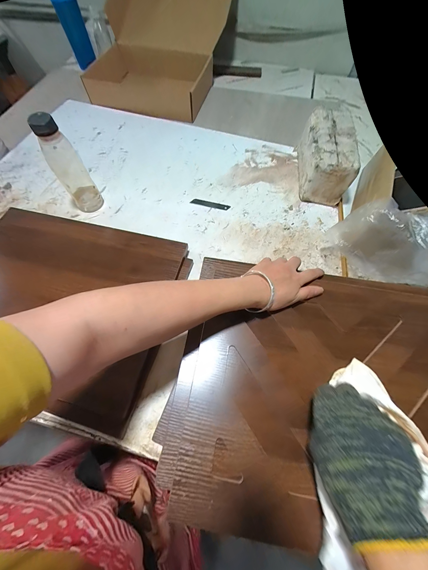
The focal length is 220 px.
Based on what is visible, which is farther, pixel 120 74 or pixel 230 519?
pixel 120 74

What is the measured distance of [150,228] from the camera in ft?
1.75

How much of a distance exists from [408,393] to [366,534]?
202 mm

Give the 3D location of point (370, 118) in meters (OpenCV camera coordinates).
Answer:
(0.557, -0.593, 0.790)

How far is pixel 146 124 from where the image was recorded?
0.71m

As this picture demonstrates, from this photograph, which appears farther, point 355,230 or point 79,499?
point 355,230

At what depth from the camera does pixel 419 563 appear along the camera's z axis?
15.4 cm

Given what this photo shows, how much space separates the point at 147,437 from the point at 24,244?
46.2 centimetres

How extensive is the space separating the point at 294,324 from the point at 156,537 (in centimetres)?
31.2

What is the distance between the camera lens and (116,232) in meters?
0.49

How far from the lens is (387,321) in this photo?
1.139 ft

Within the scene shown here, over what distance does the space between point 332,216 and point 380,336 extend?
1.093 ft

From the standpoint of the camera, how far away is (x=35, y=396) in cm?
15.7

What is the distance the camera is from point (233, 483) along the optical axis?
256 mm

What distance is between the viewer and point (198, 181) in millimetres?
605

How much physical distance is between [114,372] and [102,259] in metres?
0.23

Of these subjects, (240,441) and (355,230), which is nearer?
(240,441)

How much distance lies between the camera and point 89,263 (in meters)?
0.46

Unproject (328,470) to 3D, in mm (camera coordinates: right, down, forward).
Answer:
(107, 175, 208)

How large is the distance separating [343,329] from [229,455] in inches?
9.42

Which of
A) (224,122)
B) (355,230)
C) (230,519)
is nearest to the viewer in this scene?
(230,519)

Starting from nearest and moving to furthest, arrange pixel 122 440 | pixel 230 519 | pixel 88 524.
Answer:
pixel 88 524 < pixel 230 519 < pixel 122 440

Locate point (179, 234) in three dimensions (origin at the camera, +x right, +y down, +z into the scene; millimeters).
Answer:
(-82, -120, 525)
